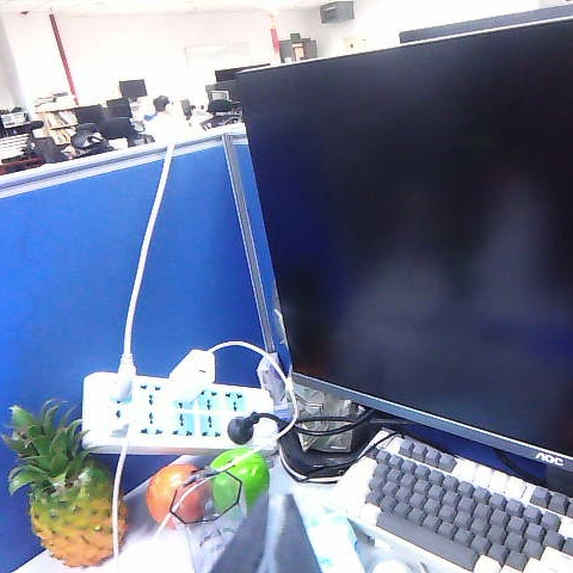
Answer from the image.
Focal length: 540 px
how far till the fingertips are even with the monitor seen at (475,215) The monitor seen at (475,215) is 33.2 cm ahead.
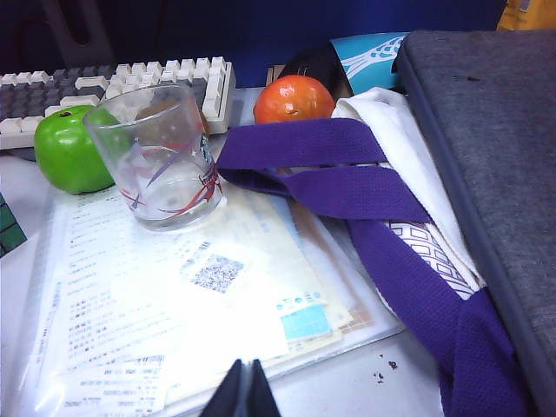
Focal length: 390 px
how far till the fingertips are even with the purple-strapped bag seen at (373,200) The purple-strapped bag seen at (373,200) is 14.6 cm ahead.
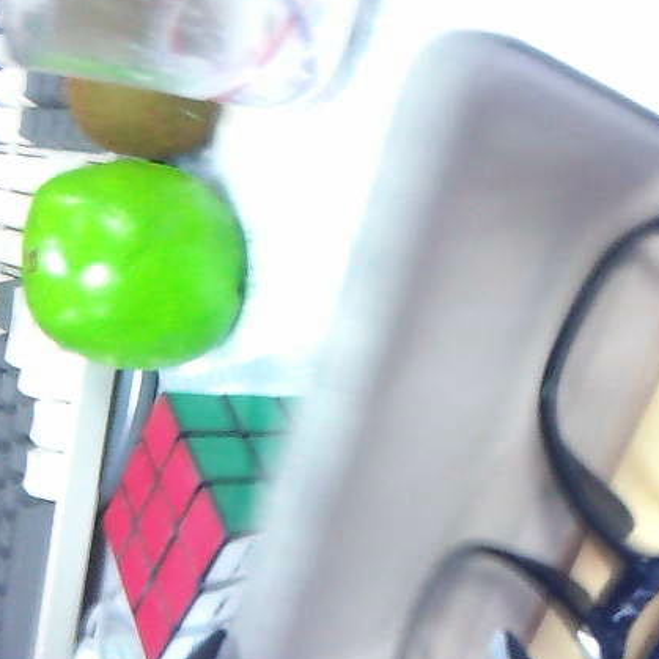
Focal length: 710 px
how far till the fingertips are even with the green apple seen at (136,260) The green apple seen at (136,260) is 16.3 cm ahead.
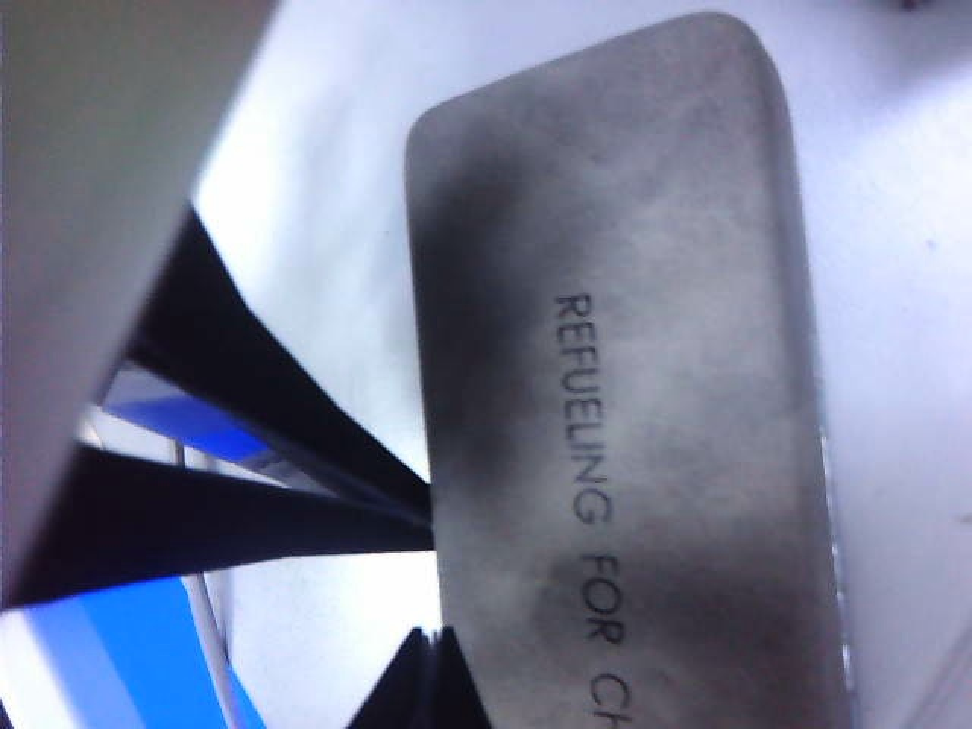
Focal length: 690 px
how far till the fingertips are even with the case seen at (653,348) The case seen at (653,348) is 2.7 cm ahead.
